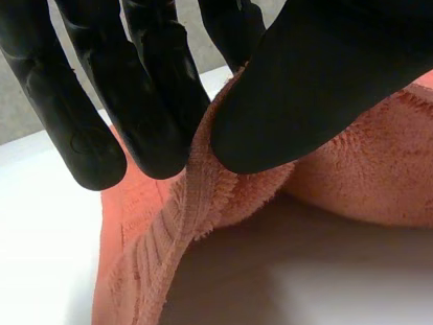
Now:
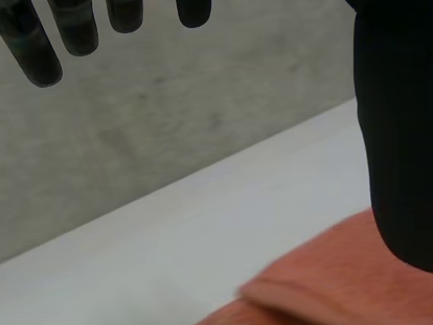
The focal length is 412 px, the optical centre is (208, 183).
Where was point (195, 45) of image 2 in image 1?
out of view
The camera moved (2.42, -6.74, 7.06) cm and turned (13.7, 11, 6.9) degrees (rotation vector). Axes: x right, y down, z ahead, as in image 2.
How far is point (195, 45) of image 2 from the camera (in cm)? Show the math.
Match in image 1: out of view, so can't triangulate
Depth by eye ≈ 70.0 cm
